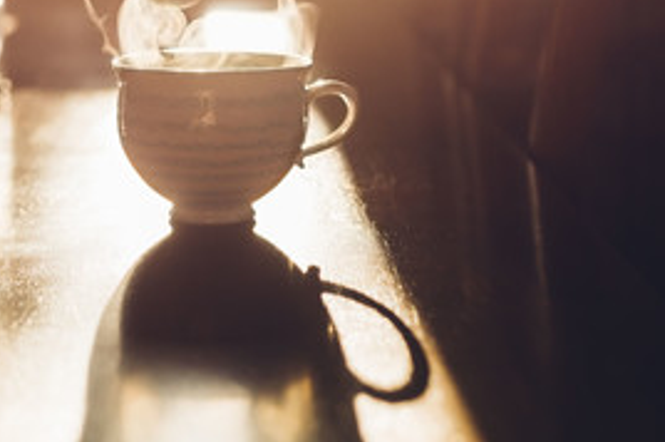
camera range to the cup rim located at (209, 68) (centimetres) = 77.6
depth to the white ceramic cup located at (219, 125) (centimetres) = 70.7
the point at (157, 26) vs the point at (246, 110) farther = point at (157, 26)
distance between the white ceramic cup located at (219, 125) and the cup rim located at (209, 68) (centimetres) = 7.4
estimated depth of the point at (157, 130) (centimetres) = 71.4
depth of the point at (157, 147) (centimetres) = 71.4
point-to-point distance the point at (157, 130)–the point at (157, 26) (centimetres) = 13.8
